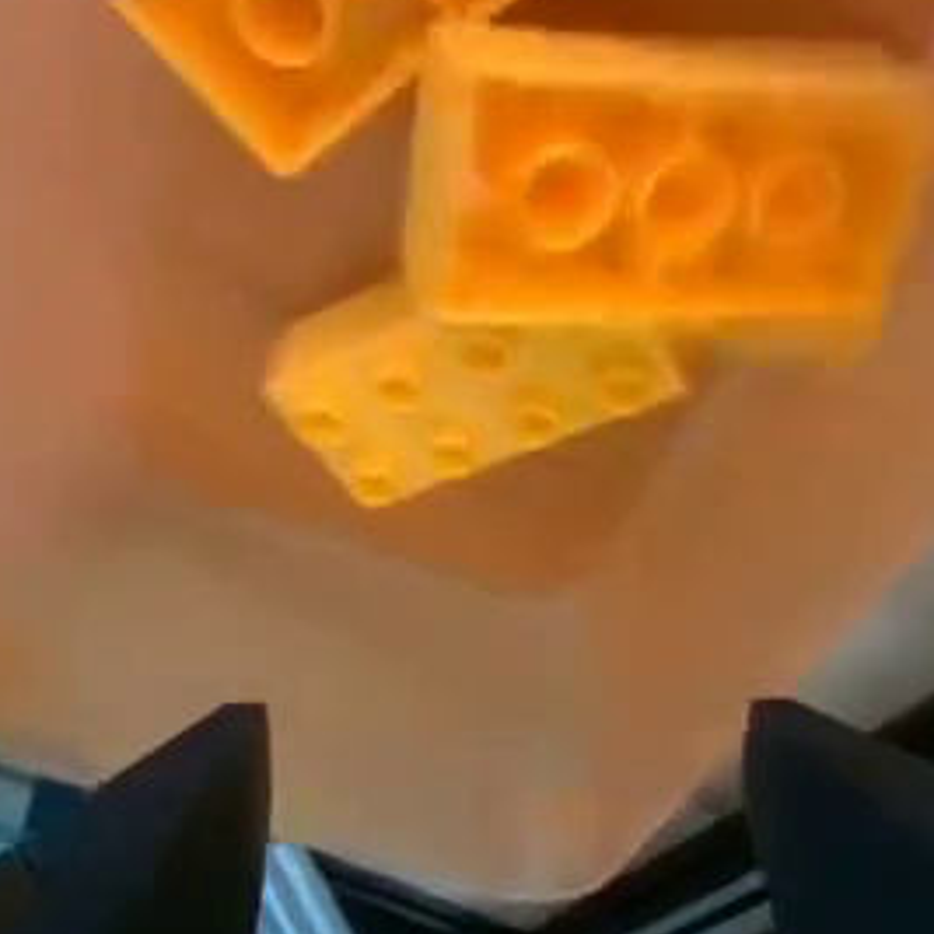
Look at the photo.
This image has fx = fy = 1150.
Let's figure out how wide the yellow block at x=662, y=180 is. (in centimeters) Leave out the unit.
3.6
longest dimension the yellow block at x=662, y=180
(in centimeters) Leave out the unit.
7.0
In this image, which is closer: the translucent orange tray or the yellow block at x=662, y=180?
yellow block
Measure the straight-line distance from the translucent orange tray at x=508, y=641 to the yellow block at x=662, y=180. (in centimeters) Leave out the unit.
10.9
